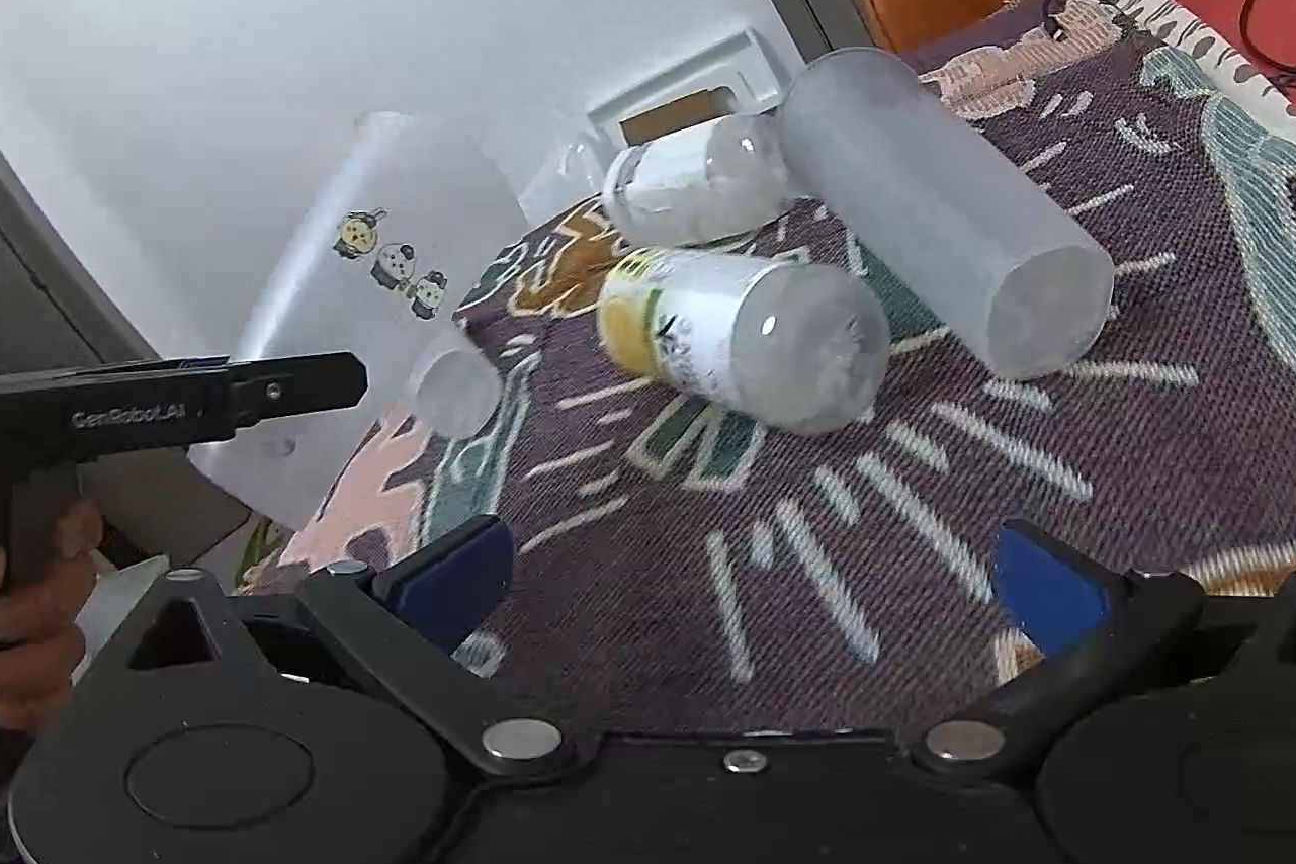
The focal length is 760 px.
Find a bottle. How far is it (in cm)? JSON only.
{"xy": [782, 342], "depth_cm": 26.2}
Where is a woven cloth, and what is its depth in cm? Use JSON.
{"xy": [1293, 387], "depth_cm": 19.2}
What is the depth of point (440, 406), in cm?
40.8
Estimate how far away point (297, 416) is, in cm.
21.3
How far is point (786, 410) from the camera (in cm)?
27.4
